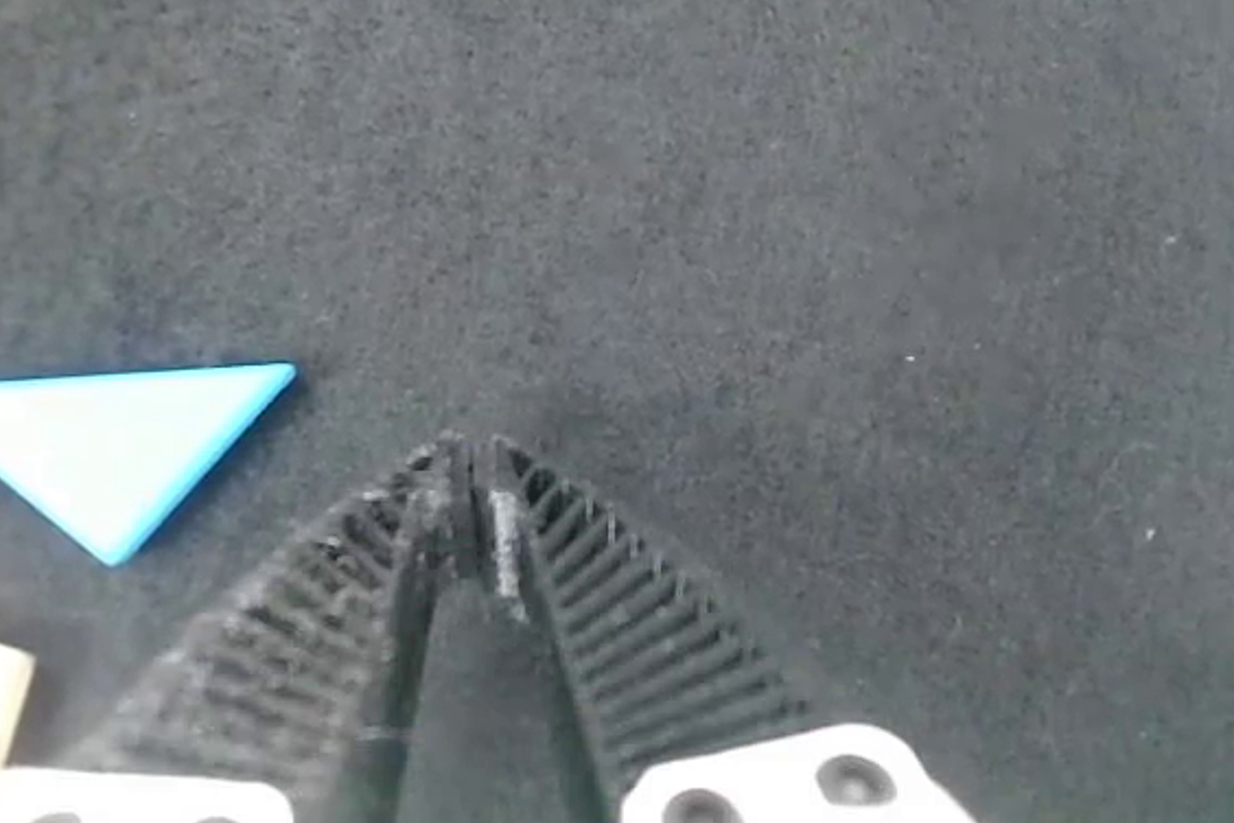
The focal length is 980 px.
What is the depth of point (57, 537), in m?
0.133
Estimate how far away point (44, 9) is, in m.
0.139
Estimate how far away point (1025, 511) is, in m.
0.158
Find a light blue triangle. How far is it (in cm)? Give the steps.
Location: (106, 454)
Opposite edges: (99, 374), (111, 562)
Size in pixels = √((111 − 99)² + (562 − 374)²) = 188 px
Real size ≈ 2.4 cm
Depth = focal length × real size / size in pixels = 980 × 2.4 / 188 = 12.5 cm
